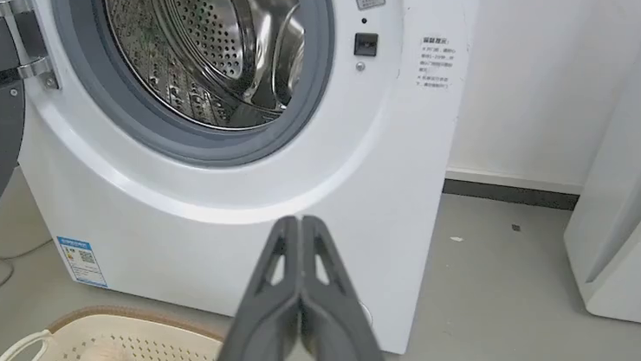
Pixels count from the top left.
the surface at (44, 79) / the machine @ (225, 243) distance: 0.33 m
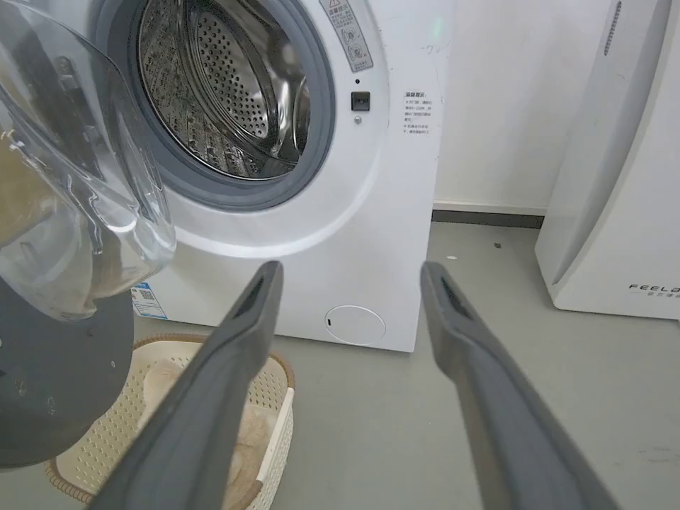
the surface at (138, 385) / the surface at (606, 66) distance: 0.95 m
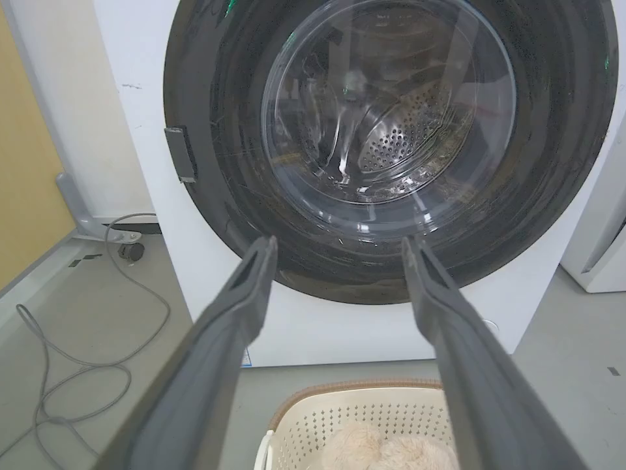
the surface at (194, 258) / the drum @ (402, 140) distance: 0.35 m
